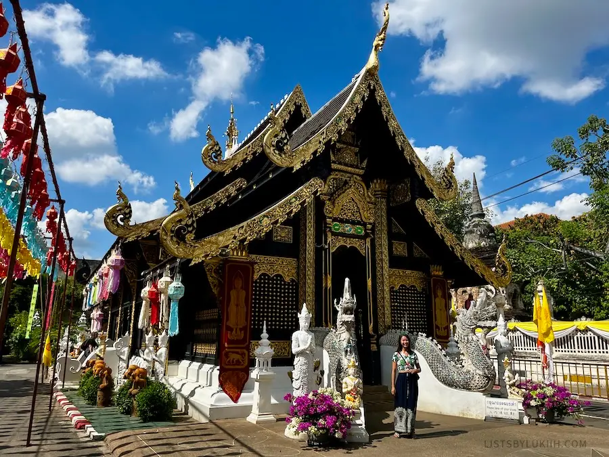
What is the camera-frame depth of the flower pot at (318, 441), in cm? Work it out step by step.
Edges: (307, 440), (329, 441)
True size parallel to the image plane ≈ 28.6 cm
Apparent size = √((329 − 307)² + (441 − 440)²) = 22 px
Focal length ≈ 450 px
Distance = focal length × true size ÷ apparent size = 450 × 28.6 ÷ 22 = 585.0 cm
